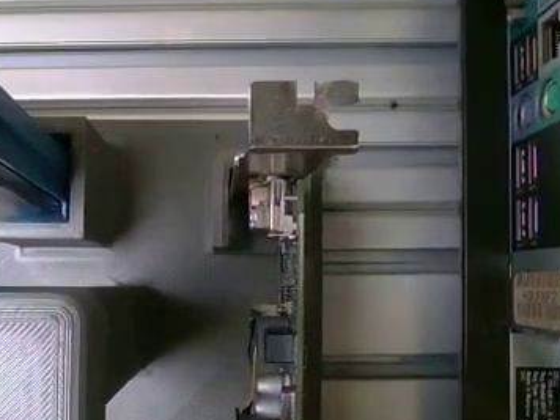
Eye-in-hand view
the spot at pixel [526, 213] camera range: 21 centimetres
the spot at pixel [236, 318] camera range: 22 centimetres
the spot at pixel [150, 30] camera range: 24 centimetres
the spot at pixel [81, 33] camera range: 24 centimetres
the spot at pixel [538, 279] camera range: 20 centimetres
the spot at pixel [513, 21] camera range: 22 centimetres
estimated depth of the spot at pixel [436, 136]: 24 centimetres
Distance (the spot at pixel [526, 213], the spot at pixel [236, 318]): 10 centimetres
